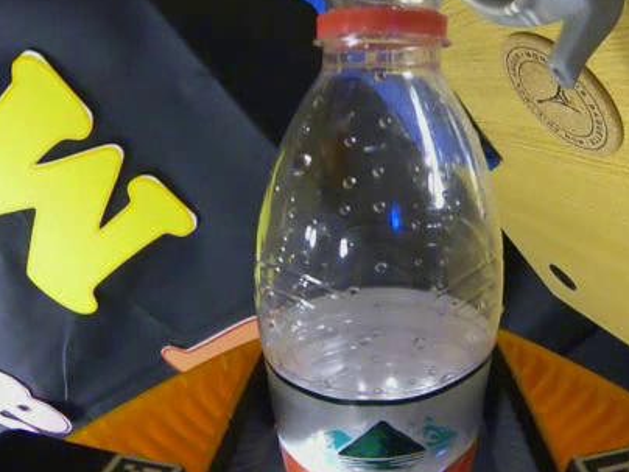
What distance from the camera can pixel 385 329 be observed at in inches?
3.89

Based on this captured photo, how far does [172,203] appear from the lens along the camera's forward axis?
659 millimetres

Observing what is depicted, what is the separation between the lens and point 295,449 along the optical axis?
11.7 centimetres

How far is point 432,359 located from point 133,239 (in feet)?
2.100

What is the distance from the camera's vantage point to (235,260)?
0.710 meters

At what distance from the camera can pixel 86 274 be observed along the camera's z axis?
69.4cm

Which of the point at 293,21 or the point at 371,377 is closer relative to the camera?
the point at 371,377

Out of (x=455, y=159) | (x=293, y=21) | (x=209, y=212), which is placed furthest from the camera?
(x=209, y=212)

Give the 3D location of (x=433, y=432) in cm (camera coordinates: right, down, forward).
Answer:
(2.5, 5.2, 10.4)

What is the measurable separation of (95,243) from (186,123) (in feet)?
0.793

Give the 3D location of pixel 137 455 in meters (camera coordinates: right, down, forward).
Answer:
(-0.038, 0.054, 0.091)

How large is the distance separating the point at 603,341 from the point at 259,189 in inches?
26.51

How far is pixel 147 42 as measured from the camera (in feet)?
1.846

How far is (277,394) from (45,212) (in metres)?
0.652

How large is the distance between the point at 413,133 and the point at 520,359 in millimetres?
74

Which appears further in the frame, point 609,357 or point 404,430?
point 609,357

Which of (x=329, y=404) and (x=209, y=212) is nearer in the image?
(x=329, y=404)

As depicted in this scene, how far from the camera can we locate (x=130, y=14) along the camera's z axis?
21.45 inches

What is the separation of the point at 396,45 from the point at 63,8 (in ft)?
2.061

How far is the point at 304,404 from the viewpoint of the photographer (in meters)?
0.107

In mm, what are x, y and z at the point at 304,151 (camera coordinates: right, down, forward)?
(-2, -19, 99)

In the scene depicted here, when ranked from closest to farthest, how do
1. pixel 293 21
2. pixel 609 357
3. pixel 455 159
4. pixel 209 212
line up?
pixel 455 159, pixel 293 21, pixel 209 212, pixel 609 357

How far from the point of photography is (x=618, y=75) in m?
0.185
